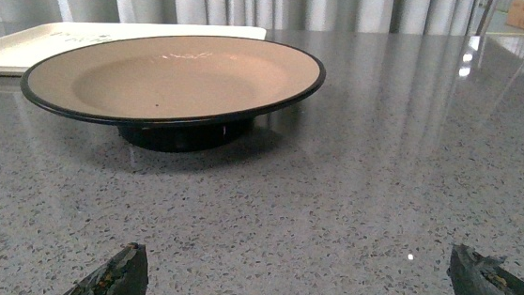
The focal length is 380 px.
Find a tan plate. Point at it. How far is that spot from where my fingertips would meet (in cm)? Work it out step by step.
Where the fingertips would meet: pixel (289, 255), depth ≈ 10.0 cm
Tan plate: pixel (172, 78), depth ≈ 34.9 cm
Forward = object depth − fingertip depth = 34.9 − 10.0 = 24.9 cm
Right of the fingertips ≈ -9.0 cm
Down from the fingertips ≈ -10.9 cm
Straight-line distance = √(forward² + right² + down²) = √(24.9² + (-9.0)² + (-10.9)²) = 28.6 cm
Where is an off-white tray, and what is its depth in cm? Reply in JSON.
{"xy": [16, 46], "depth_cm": 53.2}
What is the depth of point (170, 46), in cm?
36.5
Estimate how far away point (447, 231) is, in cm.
19.9
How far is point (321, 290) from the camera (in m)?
0.16
